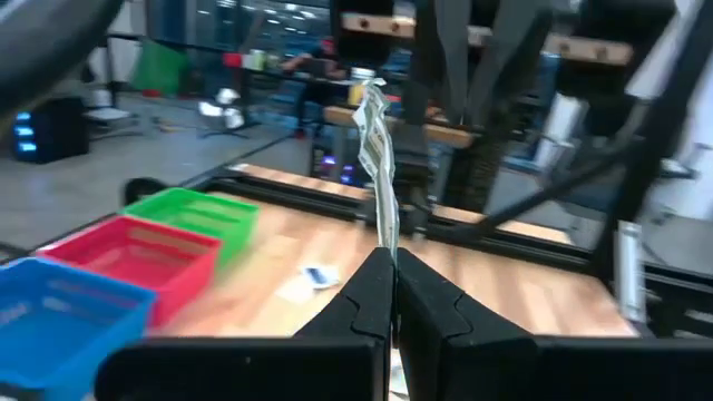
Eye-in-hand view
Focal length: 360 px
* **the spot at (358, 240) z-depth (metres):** 0.6
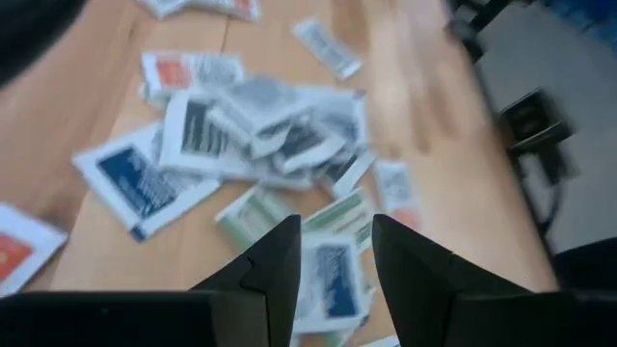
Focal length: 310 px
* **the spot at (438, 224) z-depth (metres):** 0.2
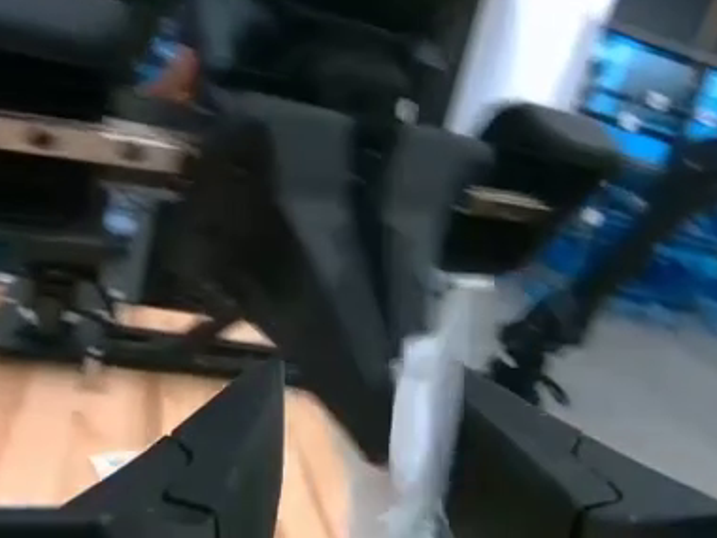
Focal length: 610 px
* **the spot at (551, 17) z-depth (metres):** 3.9
